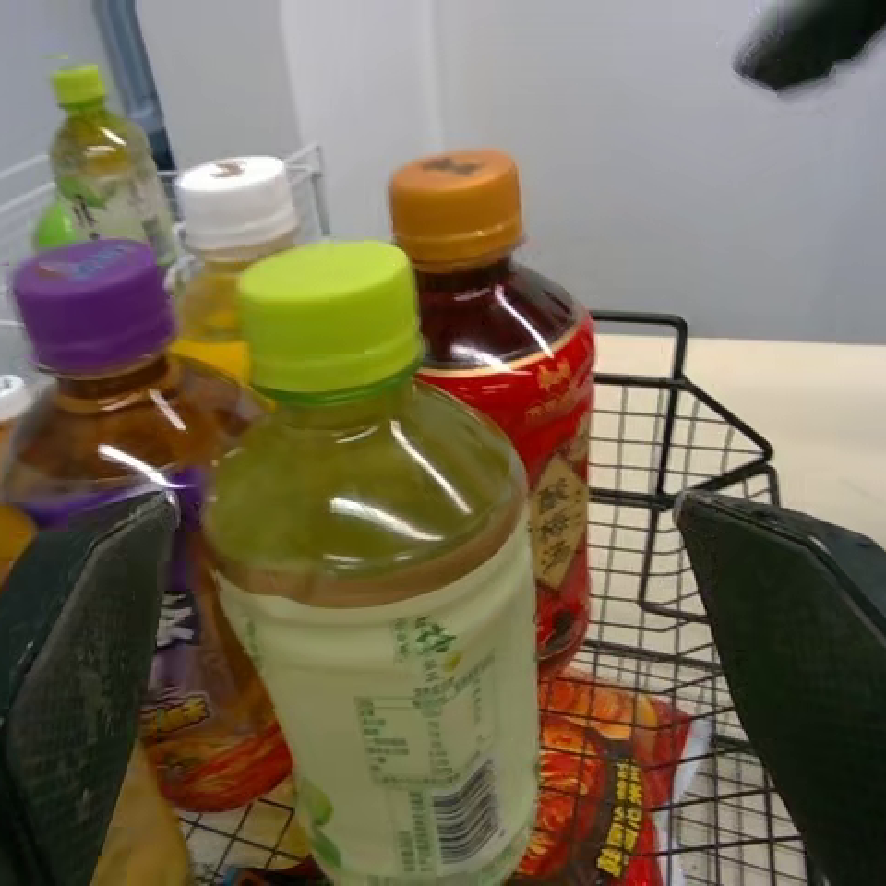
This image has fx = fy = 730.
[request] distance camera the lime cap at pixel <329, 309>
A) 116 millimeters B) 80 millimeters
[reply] A
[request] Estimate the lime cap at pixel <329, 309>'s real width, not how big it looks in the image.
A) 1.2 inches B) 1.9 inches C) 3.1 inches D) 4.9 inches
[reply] A
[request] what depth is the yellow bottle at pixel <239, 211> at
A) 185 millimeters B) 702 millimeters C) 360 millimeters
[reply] A
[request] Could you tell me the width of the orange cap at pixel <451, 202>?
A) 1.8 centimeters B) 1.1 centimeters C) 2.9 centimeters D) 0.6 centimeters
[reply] C
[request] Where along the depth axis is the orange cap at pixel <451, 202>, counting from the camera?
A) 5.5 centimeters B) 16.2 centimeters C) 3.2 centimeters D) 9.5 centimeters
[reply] B
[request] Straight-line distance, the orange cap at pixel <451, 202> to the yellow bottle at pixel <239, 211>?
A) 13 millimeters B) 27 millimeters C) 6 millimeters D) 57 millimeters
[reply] D
